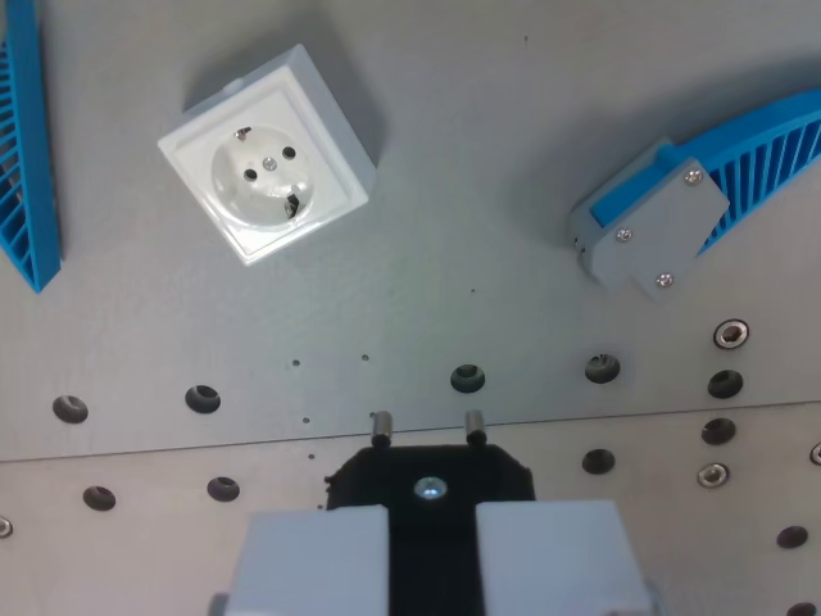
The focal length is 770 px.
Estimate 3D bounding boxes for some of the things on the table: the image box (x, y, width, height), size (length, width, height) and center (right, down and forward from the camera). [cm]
- white power socket: [158, 45, 218, 219]; [6.2, 6.2, 5.2]; [-5.6, -6.7, 32.6] cm

